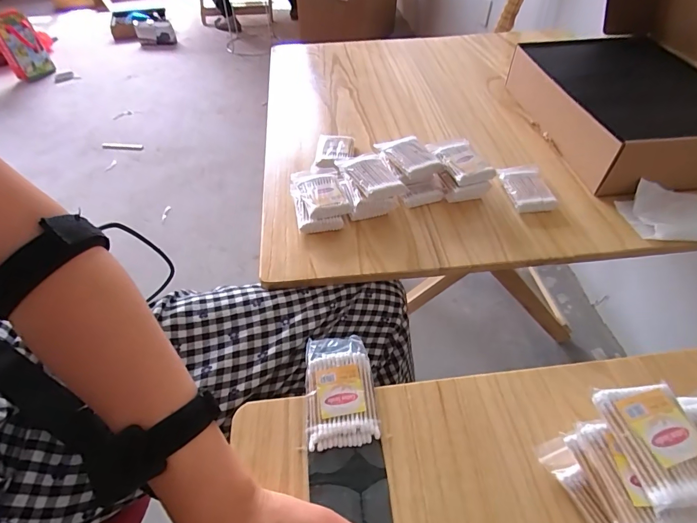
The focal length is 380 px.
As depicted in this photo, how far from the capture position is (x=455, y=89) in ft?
2.517

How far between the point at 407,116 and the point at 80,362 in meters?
0.674

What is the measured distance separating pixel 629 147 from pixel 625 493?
40.2 centimetres

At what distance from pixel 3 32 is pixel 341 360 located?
277.9cm

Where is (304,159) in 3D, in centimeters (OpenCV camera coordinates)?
(-6.9, -16.1, 60.3)

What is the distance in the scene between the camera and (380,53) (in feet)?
2.920

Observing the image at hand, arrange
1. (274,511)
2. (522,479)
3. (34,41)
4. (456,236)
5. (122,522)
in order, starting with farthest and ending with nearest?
1. (34,41)
2. (456,236)
3. (122,522)
4. (522,479)
5. (274,511)

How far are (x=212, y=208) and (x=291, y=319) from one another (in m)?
1.033

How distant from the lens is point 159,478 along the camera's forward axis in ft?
0.785

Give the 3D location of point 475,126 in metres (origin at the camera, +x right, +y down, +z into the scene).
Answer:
(0.237, -0.252, 0.708)

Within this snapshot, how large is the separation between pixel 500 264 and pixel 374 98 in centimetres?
46.2

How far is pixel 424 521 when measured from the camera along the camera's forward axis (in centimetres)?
28.4

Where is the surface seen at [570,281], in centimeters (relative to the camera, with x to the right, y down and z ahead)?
(63.3, 5.6, 108.4)

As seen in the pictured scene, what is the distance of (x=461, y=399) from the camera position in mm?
341

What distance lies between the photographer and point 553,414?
33.3 cm

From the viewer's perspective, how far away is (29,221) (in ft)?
0.712

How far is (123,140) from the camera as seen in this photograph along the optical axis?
171.0cm

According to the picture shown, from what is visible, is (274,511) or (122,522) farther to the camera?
(122,522)

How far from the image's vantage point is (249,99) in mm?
1848

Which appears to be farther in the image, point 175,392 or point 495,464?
point 495,464

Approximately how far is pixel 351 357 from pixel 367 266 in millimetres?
129

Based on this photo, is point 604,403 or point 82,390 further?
point 604,403

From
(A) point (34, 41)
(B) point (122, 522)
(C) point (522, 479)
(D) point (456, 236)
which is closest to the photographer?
(C) point (522, 479)
